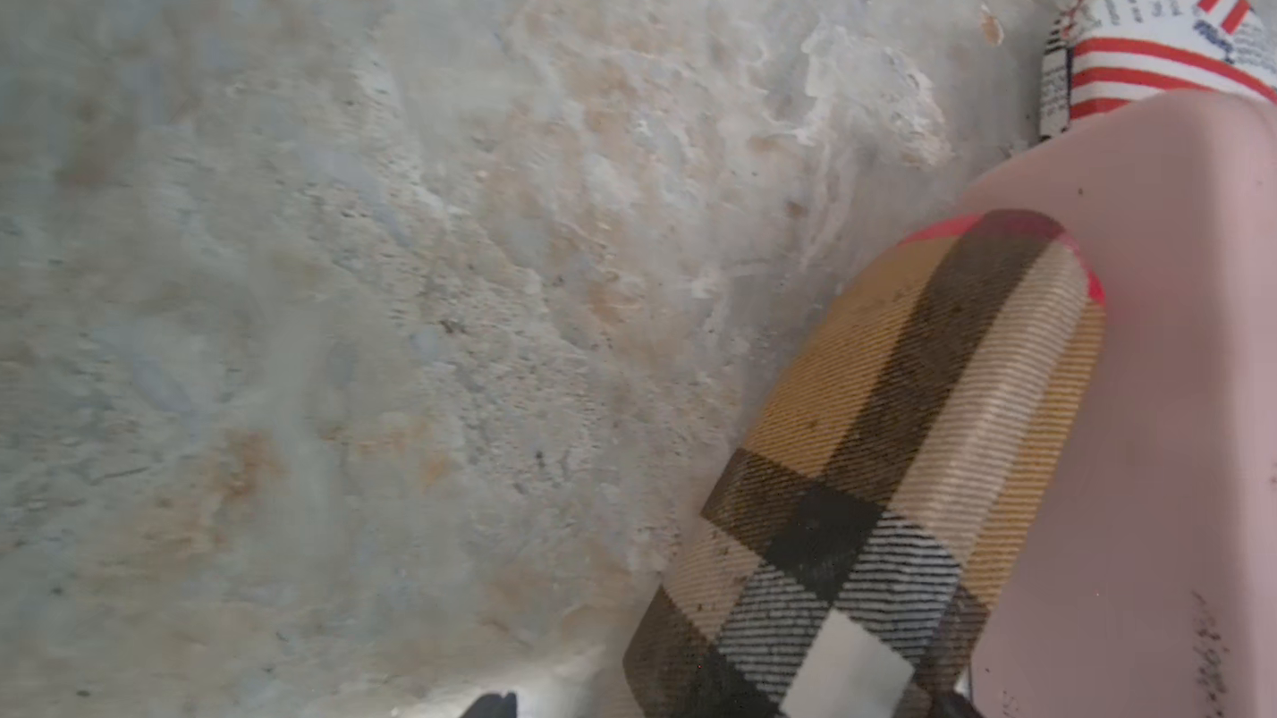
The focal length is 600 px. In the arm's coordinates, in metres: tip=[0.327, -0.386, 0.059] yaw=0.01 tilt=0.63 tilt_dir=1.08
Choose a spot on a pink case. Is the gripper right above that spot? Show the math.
Pink case: pixel (1194, 459)
Where the gripper would land: (710, 712)
Gap right in the image ≈ 0.085 m
Gap up in the image ≈ 0.037 m
Image right, in the arm's axes = (cos(yaw), sin(yaw)) = (cos(0.01), sin(0.01)) = (1.000, 0.010)
Image up, in the arm's axes = (-sin(yaw), cos(yaw)) = (-0.010, 1.000)
Move = gap right × image right + gap up × image up = 0.085 × (1.000, 0.010) + 0.037 × (-0.010, 1.000) = (0.085, 0.038) m
Target = tip + move = (0.327, -0.386) + (0.085, 0.038) = (0.412, -0.348) m
Distance to move = √(0.085² + 0.038²) = 0.093 m
Lined up (within 0.02 m)? 0.093 ≥ 0.02, so no
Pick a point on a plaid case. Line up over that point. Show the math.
Plaid case: pixel (849, 551)
Where the gripper would land: (710, 712)
Gap right in the image ≈ 0.018 m
Gap up in the image ≈ 0.025 m
Image right, in the arm's axes = (cos(yaw), sin(yaw)) = (cos(0.01), sin(0.01)) = (1.000, 0.010)
Image up, in the arm's axes = (-sin(yaw), cos(yaw)) = (-0.010, 1.000)
Move = gap right × image right + gap up × image up = 0.018 × (1.000, 0.010) + 0.025 × (-0.010, 1.000) = (0.018, 0.025) m
Target = tip + move = (0.327, -0.386) + (0.018, 0.025) = (0.345, -0.361) m
Distance to move = √(0.018² + 0.025²) = 0.031 m
Lined up before moving (within 0.02 m)? 0.031 ≥ 0.02, so no
